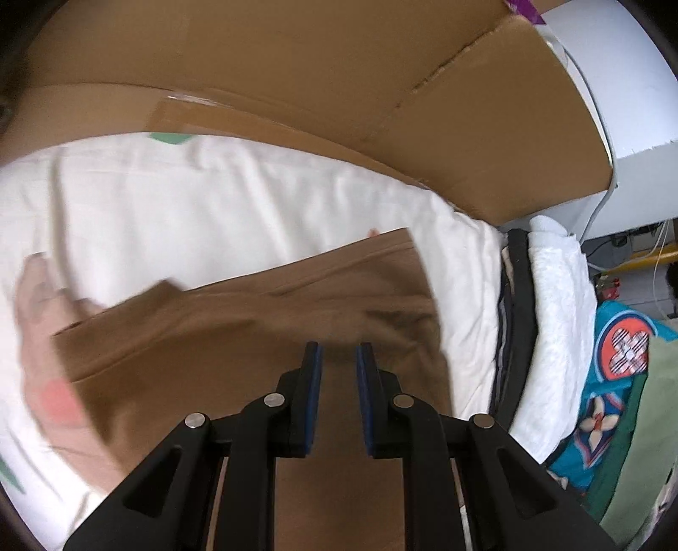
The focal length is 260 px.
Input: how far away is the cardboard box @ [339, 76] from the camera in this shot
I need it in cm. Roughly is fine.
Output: The depth is 15 centimeters.
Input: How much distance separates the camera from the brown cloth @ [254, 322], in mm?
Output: Roughly 142 millimeters.
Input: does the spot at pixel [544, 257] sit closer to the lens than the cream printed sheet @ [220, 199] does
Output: No.
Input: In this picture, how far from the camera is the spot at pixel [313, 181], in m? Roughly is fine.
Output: 0.21 meters from the camera.
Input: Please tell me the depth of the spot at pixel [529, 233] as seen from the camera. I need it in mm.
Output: 270 millimeters.
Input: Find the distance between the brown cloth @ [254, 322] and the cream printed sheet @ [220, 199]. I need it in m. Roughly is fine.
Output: They're about 0.10 meters apart.
